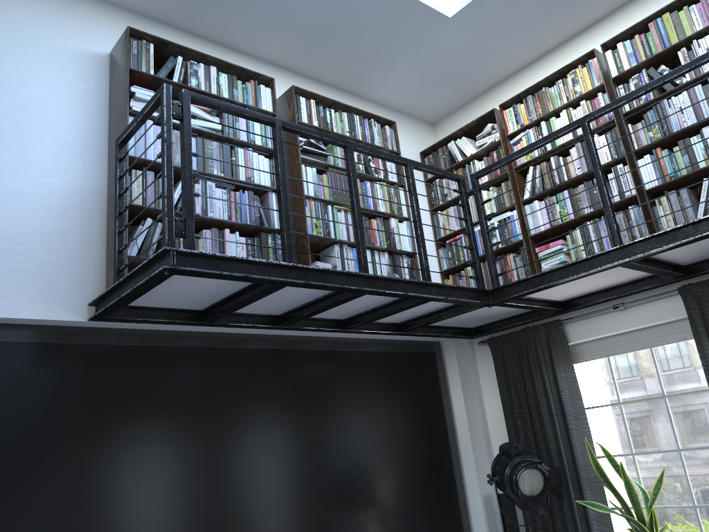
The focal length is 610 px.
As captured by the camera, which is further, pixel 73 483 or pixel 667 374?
pixel 667 374

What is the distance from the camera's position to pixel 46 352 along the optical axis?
10.3 feet

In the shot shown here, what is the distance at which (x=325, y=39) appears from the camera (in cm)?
456

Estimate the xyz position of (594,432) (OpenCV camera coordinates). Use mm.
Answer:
(1750, 1394, 4476)

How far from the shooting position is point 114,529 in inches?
121

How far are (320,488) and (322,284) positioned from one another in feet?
5.26

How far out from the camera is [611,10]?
4.63m

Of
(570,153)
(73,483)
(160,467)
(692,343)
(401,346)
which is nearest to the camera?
(73,483)

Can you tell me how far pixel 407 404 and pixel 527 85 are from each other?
9.19 feet

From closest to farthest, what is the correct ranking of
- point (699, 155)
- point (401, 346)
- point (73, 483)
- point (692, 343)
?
point (73, 483)
point (699, 155)
point (692, 343)
point (401, 346)

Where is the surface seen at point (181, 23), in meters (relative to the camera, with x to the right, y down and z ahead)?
(-1.19, -1.50, 4.22)

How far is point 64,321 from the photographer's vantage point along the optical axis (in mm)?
3167

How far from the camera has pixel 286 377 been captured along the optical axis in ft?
13.3

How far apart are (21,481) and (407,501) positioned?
2.54m

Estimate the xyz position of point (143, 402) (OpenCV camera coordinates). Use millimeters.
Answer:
(-1162, 890, 3383)

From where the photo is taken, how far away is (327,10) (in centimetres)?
426

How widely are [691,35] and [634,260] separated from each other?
1.63 metres

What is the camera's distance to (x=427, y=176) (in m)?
5.57

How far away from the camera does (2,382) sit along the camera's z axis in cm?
298

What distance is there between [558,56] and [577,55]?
0.17 m

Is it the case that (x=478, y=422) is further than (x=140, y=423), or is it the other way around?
(x=478, y=422)

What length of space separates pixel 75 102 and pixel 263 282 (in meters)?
1.69

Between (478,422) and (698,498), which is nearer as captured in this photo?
(698,498)
